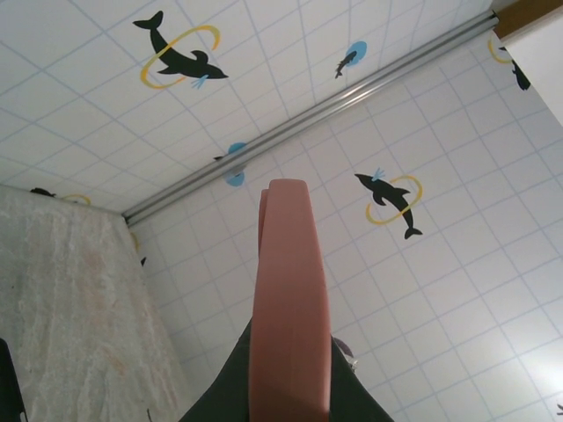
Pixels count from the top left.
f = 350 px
In this photo, of pixel (548, 381) and pixel (40, 118), the more distant one is pixel (548, 381).
Of pixel (221, 71) and pixel (285, 117), the lower depth value goes to pixel (221, 71).
Going straight from pixel (221, 71) to pixel (548, 381) covers 83 cm.
Pixel (378, 163) sits 77 cm from the camera.
